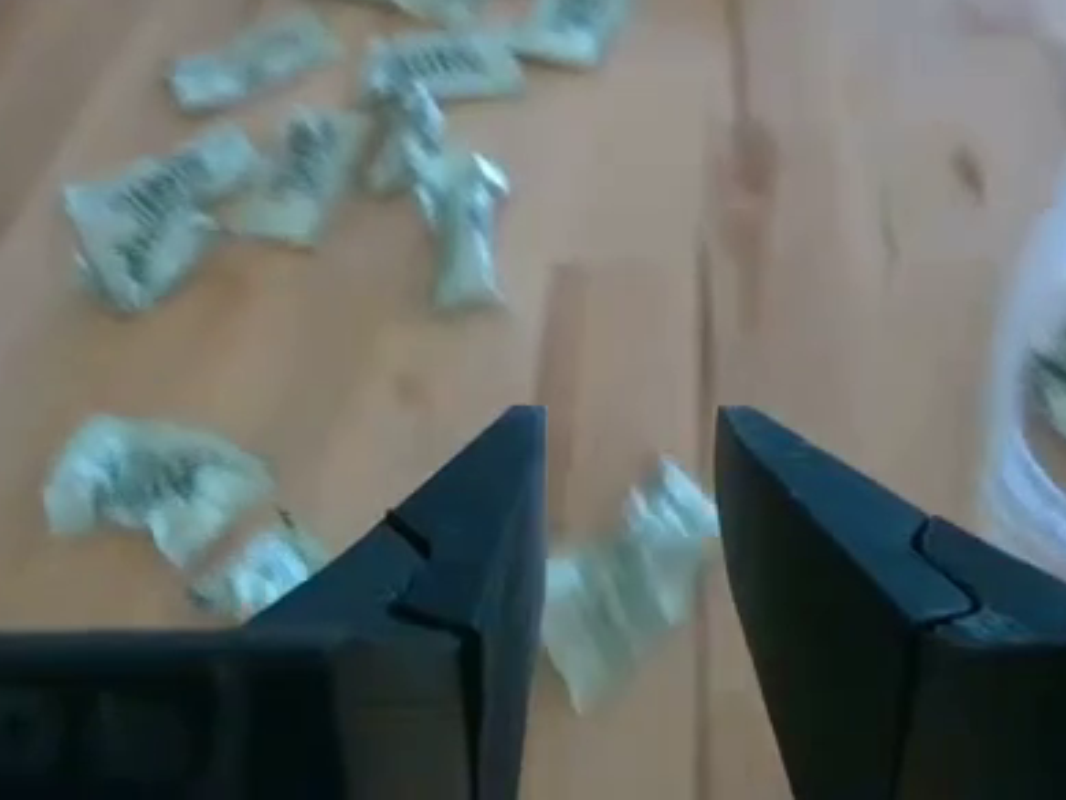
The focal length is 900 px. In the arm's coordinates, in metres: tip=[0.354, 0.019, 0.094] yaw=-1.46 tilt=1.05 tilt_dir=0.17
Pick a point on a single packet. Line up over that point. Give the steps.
Single packet: pixel (628, 579)
Where the gripper would land: (660, 701)
Offset right in the picture ≈ -0.007 m
Offset up in the picture ≈ 0.023 m
Picture right, in the arm's axes = (cos(yaw), sin(yaw)) = (cos(-1.46), sin(-1.46)) = (0.111, -0.994)
Picture up, in the arm's axes = (-sin(yaw), cos(yaw)) = (0.994, 0.111)
Move = offset right × picture right + offset up × picture up = -0.007 × (0.111, -0.994) + 0.023 × (0.994, 0.111) = (0.022, 0.010) m
Goal = tip + move = (0.354, 0.019) + (0.022, 0.010) = (0.376, 0.029) m
Distance to move = √(0.022² + 0.010²) = 0.024 m
Lined up before the move (within 0.02 m)? 0.024 ≥ 0.02, so no
